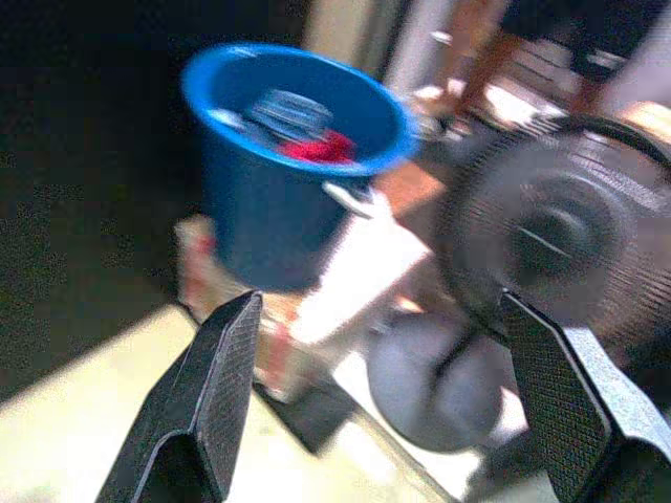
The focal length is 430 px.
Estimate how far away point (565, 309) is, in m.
0.595
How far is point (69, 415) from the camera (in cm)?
76.4
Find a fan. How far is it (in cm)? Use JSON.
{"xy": [556, 219], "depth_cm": 58.1}
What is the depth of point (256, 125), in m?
0.697
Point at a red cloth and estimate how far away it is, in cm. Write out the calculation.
Location: (337, 147)
Edge pixels: (280, 146), (353, 146)
Size in the image = 353 − 280 = 73 px
Real size ≈ 12.7 cm
Distance from the camera = focal length × real size / size in the image = 430 × 12.7 / 73 = 74.8 cm
